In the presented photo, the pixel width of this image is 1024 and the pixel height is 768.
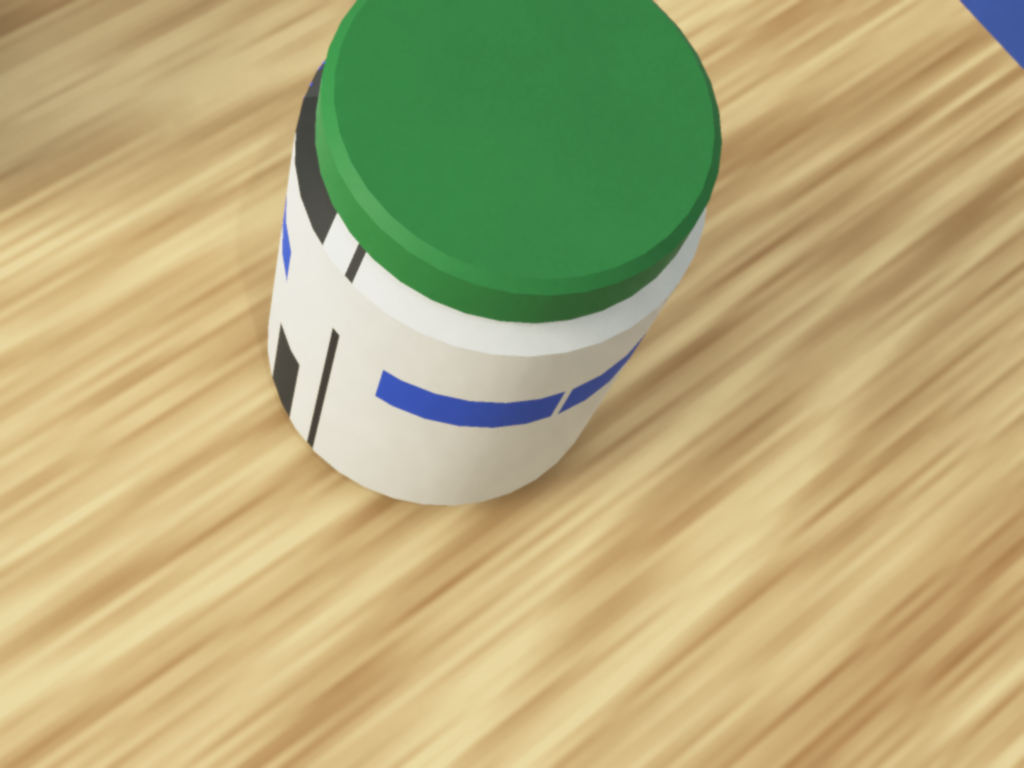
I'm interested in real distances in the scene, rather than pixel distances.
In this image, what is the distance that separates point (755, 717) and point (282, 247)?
0.476ft

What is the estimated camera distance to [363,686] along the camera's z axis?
0.34 m

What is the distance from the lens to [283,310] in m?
0.33

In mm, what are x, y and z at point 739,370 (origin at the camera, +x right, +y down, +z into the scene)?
(54, -3, 387)

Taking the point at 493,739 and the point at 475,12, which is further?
the point at 493,739

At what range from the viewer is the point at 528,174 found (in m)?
0.27

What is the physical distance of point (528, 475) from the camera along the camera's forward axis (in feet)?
1.15

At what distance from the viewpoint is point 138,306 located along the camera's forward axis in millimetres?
364

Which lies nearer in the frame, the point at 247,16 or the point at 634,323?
the point at 634,323

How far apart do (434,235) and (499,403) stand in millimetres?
47

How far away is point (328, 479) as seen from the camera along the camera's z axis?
0.36 meters

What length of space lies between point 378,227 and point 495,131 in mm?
27

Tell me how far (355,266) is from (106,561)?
103 mm

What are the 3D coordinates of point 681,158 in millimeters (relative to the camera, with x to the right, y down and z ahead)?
(29, -39, 278)

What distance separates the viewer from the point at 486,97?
0.28m

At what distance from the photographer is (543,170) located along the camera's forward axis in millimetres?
271

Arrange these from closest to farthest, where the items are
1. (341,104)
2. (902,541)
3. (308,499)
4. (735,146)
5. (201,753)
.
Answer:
(341,104) → (201,753) → (308,499) → (902,541) → (735,146)

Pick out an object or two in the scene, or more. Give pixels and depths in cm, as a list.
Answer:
- jar (483, 232): 26.5 cm
